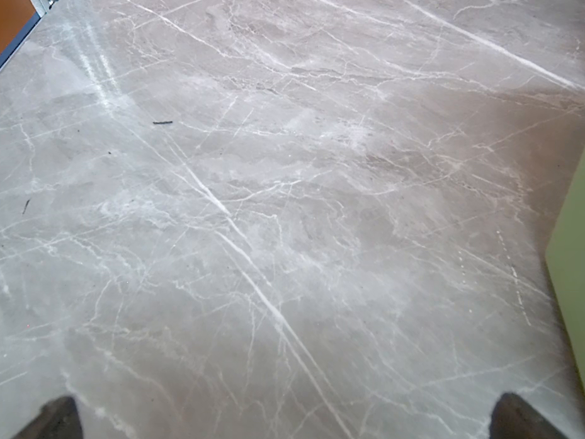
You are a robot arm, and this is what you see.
The camera sees the point at (137, 317) at a depth of 7.3 inches.
Going straight from the point at (409, 189) to the point at (500, 380) covers 3.4 inches.
In this image, the depth of the point at (500, 380) is roughly 6.3 inches.
